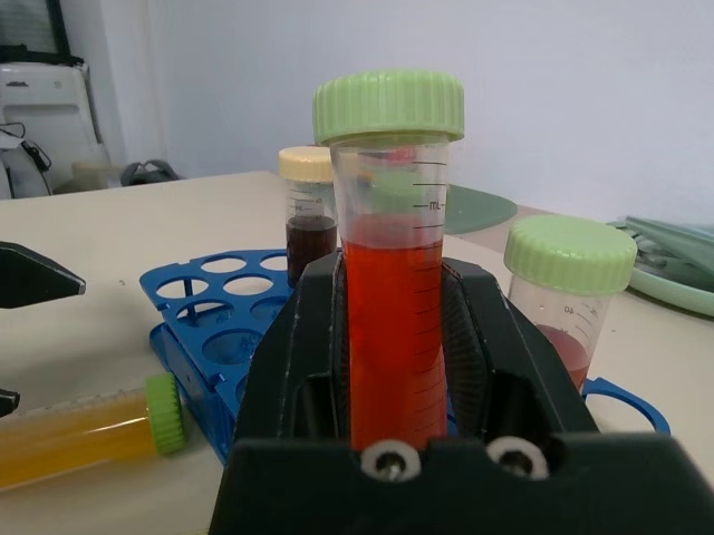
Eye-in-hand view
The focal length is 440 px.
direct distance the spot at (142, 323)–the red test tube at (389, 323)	237 mm
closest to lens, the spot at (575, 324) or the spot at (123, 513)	The spot at (575, 324)
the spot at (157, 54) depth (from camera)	1210 mm
